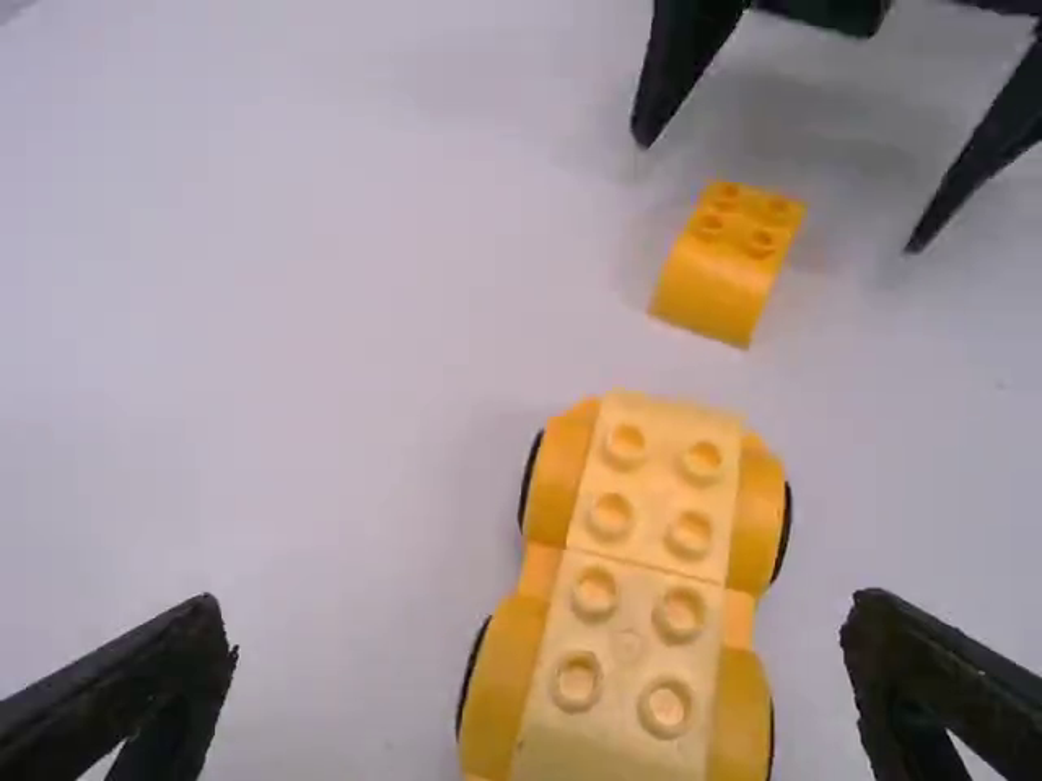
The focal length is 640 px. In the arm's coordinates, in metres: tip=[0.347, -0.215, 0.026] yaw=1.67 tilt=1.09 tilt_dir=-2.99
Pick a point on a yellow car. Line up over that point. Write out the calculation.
Yellow car: pixel (635, 601)
Going straight down, the gripper lands at: (552, 666)
Error right in the image ≈ 0.016 m
Error up in the image ≈ 0.011 m
Image right, in the arm's axes = (cos(yaw), sin(yaw)) = (cos(1.67), sin(1.67)) = (-0.099, 0.995)
Image up, in the arm's axes = (-sin(yaw), cos(yaw)) = (-0.995, -0.099)
Move = error right × image right + error up × image up = 0.016 × (-0.099, 0.995) + 0.011 × (-0.995, -0.099) = (-0.013, 0.015) m
Goal = tip + move = (0.347, -0.215) + (-0.013, 0.015) = (0.334, -0.200) m
Length of the move = √((-0.013)² + 0.015²) = 0.01985 m
Already lined up (within 0.02 m)? 0.01985 < 0.02, so yes
